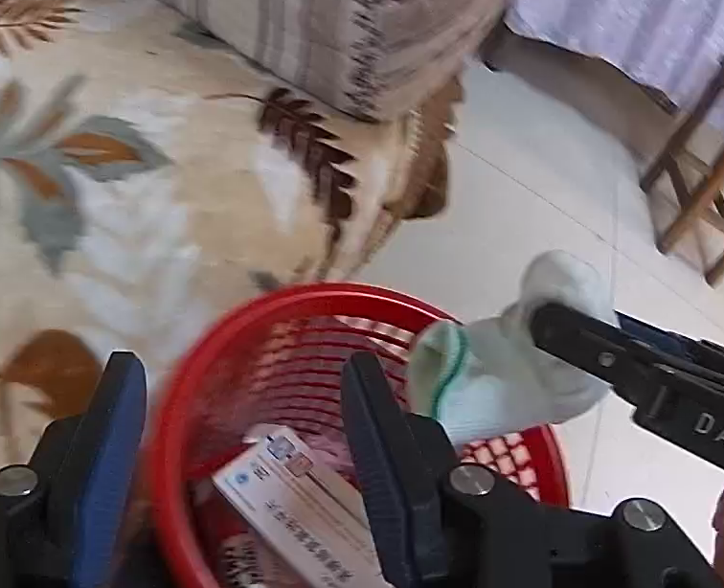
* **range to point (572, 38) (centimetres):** 163.7
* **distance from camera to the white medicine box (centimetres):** 27.9
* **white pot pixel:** Not found
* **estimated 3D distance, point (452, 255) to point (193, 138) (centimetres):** 80.5
